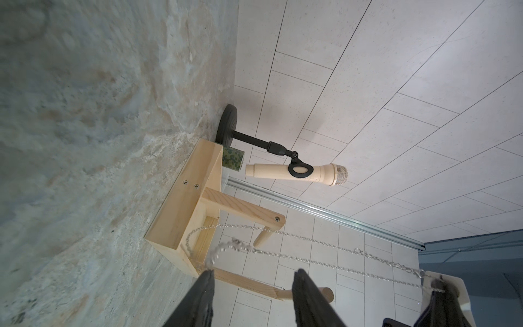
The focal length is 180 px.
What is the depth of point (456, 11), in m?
0.27
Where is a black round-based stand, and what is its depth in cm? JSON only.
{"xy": [229, 116], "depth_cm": 36.5}
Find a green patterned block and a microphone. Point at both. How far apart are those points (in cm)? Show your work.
Green patterned block: at (233, 154), depth ~ 34.0 cm
Microphone: at (331, 175), depth ~ 40.1 cm
Difference across the image ~ 21.2 cm
Depth difference = 40.1 - 34.0 = 6.1 cm
Distance = sqrt(difference across the image**2 + depth difference**2) = sqrt(21.2**2 + 6.1**2) = 22.1 cm
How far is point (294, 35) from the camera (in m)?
0.34
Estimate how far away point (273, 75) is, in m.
0.41
